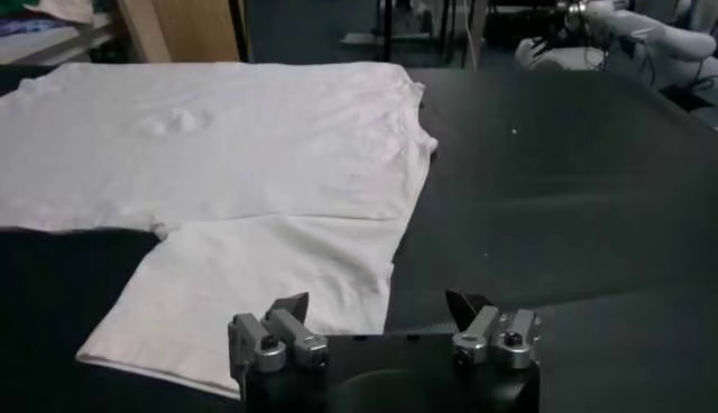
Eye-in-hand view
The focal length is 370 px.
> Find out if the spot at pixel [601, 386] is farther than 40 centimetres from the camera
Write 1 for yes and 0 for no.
0
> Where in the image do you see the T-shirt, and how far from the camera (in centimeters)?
[247, 157], 41 centimetres
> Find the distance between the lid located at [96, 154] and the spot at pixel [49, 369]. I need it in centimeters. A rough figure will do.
not in the image
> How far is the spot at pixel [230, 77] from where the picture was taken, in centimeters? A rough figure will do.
59
